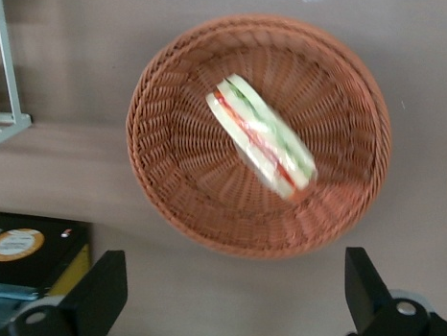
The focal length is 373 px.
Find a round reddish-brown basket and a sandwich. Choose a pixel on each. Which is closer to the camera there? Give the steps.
Round reddish-brown basket: at (171, 199), depth ≈ 46.0 cm
Sandwich: at (260, 135), depth ≈ 37.5 cm
Depths: 37.5 < 46.0
Closer to the camera: sandwich
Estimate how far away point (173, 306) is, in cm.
57.2
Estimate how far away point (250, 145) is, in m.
0.38
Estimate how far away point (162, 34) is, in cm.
44.2
